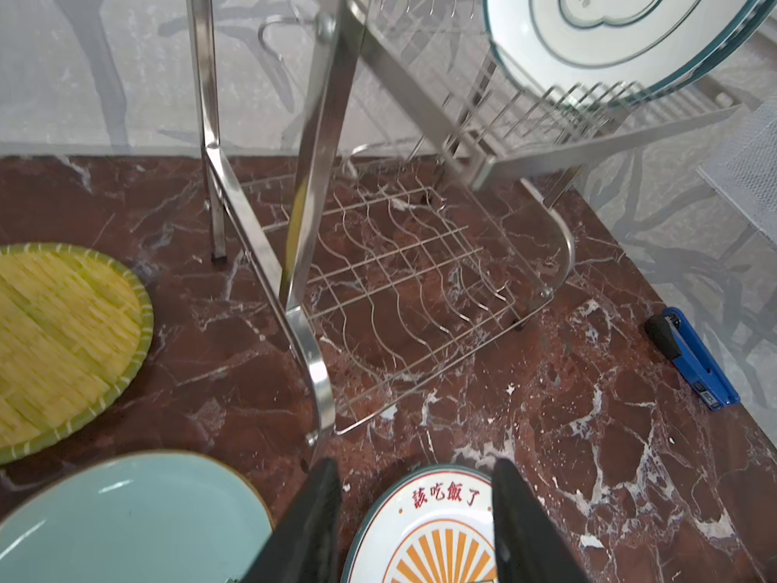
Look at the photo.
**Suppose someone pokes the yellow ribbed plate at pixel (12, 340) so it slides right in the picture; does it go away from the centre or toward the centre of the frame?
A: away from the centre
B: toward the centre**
B

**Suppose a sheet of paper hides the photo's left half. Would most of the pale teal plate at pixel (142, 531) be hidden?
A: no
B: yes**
B

